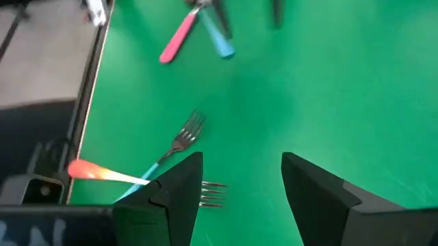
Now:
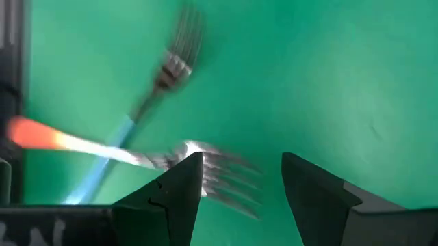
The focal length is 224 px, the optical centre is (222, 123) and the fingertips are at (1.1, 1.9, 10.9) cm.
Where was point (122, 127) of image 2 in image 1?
[151, 168]
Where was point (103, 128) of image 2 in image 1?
[137, 167]
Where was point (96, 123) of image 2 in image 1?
[133, 164]
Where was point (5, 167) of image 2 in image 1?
[61, 189]
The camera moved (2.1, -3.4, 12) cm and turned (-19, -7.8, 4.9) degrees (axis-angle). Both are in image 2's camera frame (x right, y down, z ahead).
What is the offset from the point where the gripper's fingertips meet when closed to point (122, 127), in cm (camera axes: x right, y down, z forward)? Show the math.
Same point in image 1: (151, 168)
Lens distortion: small
With the camera's turn undone = (151, 168) rotated by (19, 7.8, -4.9) degrees = (185, 97)
Parallax in x = 185 - 122 = 63 px
Pixels from centre = 185 - 222 = -37 px
Depth = (focal length × move right - pixels from centre × move ahead) / parallax = (224 × 2.1 - (-37) × 12) / 63 = (470.4 - (-444)) / 63 = 914.4 / 63 = 14.5 cm
Right of the camera = (x - centre x) × depth / focal length = (122 - 222) × 14.5 / 224 = -6.5 cm
Down from the camera = (y - centre y) × depth / focal length = (127 - 123) × 14.5 / 224 = 0.3 cm
Offset = (right, down, depth) - fingertips = (-6.5, 0.3, 14.5) - (1.1, 1.9, 10.9) = (-7.6, -1.6, 3.6) cm
Would closing now pinch that exact spot? no
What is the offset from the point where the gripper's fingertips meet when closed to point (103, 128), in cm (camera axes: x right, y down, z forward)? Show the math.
Same point in image 1: (137, 167)
Lens distortion: small
With the camera's turn undone = (137, 167) rotated by (19, 7.8, -4.9) degrees = (172, 97)
Parallax in x = 172 - 103 = 69 px
Pixels from centre = 172 - 222 = -50 px
Depth = (focal length × move right - pixels from centre × move ahead) / parallax = (224 × 2.1 - (-50) × 12) / 69 = (470.4 - (-600)) / 69 = 1070.4 / 69 = 15.5 cm
Right of the camera = (x - centre x) × depth / focal length = (103 - 222) × 15.5 / 224 = -8.2 cm
Down from the camera = (y - centre y) × depth / focal length = (128 - 123) × 15.5 / 224 = 0.3 cm
Offset = (right, down, depth) - fingertips = (-8.2, 0.3, 15.5) - (1.1, 1.9, 10.9) = (-9.3, -1.6, 4.6) cm
Would closing now pinch that exact spot? no
